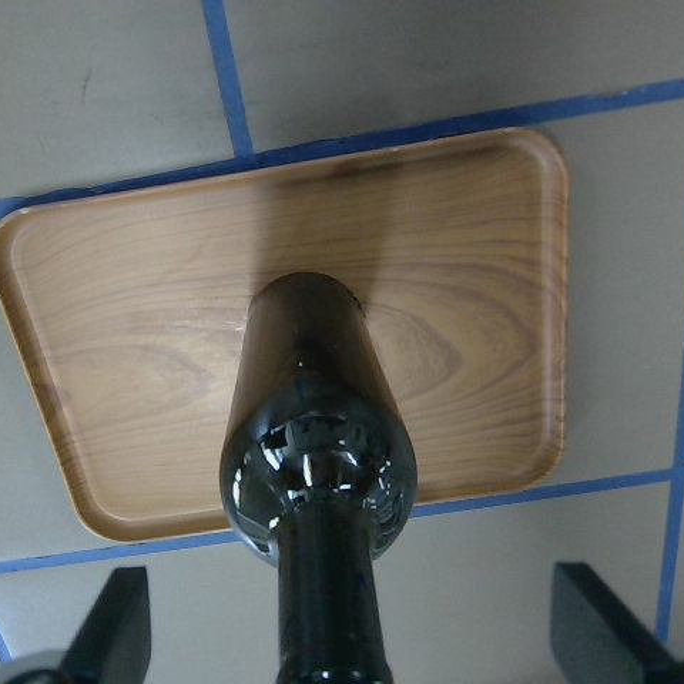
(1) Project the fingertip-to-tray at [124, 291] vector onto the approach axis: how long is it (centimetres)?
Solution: About 22.1 cm.
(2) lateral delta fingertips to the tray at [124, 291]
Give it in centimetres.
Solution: Left 11.0 cm.
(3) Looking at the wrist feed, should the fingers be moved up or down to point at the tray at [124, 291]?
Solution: Up.
